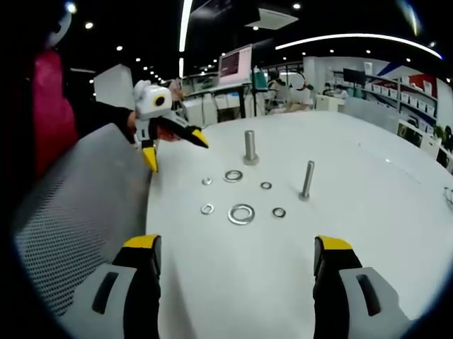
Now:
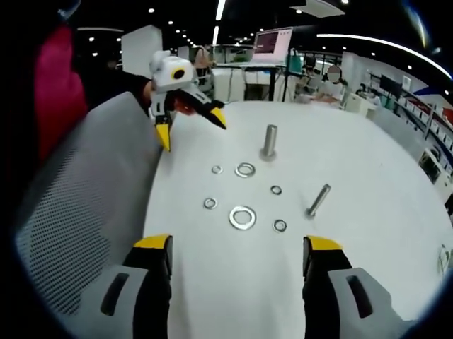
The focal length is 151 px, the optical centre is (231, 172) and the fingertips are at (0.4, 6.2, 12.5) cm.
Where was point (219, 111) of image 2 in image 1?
[199, 132]
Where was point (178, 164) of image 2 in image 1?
[168, 185]
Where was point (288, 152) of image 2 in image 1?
[269, 154]
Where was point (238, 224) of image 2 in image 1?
[238, 221]
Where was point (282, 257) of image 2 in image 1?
[288, 239]
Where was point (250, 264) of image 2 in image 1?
[256, 252]
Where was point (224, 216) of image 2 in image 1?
[222, 217]
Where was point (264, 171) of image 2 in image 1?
[251, 174]
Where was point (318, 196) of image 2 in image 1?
[306, 176]
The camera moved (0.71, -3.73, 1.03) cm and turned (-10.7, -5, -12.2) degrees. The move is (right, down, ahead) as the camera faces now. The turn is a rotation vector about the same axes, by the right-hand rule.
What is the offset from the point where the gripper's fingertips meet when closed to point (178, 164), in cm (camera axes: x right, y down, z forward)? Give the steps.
In image 1: (168, 185)
Lens distortion: small
Without the rotation = (168, 185) rotated by (10.7, 5, 12.2) degrees = (184, 145)
Parallax in y = 145 - 164 = -19 px
Pixels from centre = 145 - 172 = -27 px
Depth = (focal length × move down - pixels from centre × move ahead) / parallax = (151 × (-3.73) - (-27) × 1.03) / (-19) = (-563.23 - (-27.81)) / (-19) = -535.42 / (-19) = 28.2 cm
Right of the camera ≈ -10.4 cm
Down from the camera ≈ -1.6 cm
From the fingertips = (right, down, depth) - fingertips = (-10.4, -1.6, 28.2) - (0.4, 6.2, 12.5) = (-10.8, -7.8, 15.7) cm
Between the fingers? no
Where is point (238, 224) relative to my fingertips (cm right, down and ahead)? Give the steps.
In image 1: (238, 221)
Lens distortion: small
Without the rotation = (238, 221) rotated by (10.7, 5, 12.2) degrees = (243, 193)
Parallax in y = 193 - 224 = -31 px
Pixels from centre = 193 - 172 = 21 px
Depth = (focal length × move down - pixels from centre × move ahead) / parallax = (151 × (-3.73) - 21 × 1.03) / (-31) = (-563.23 - 21.63) / (-31) = -584.86 / (-31) = 18.9 cm
Right of the camera ≈ 0.9 cm
Down from the camera ≈ 6.8 cm
From the fingertips = (right, down, depth) - fingertips = (0.9, 6.8, 18.9) - (0.4, 6.2, 12.5) = (0.5, 0.6, 6.4) cm
Between the fingers? no
